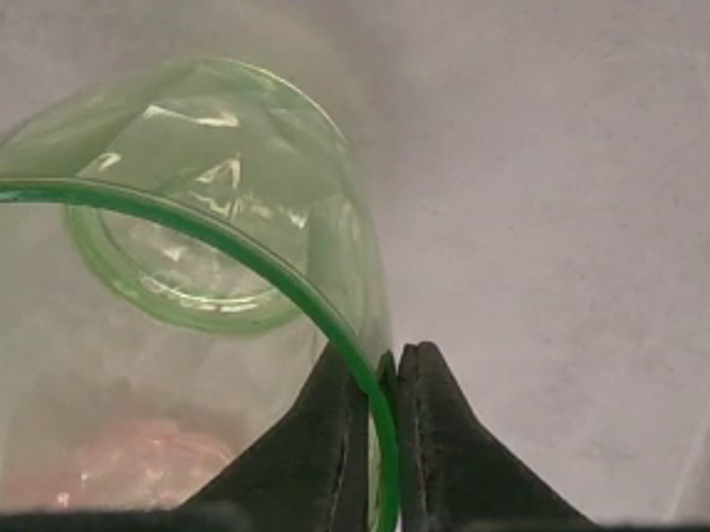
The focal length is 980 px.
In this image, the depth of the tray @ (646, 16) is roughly 8 inches.
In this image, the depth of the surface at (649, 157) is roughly 8 inches.
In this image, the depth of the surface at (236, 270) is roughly 8 inches.
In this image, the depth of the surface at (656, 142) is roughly 8 inches.
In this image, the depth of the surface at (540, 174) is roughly 8 inches.
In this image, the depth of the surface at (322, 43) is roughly 8 inches.
